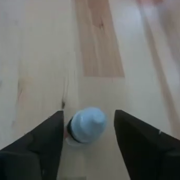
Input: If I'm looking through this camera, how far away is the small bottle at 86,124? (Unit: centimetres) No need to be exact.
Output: 10
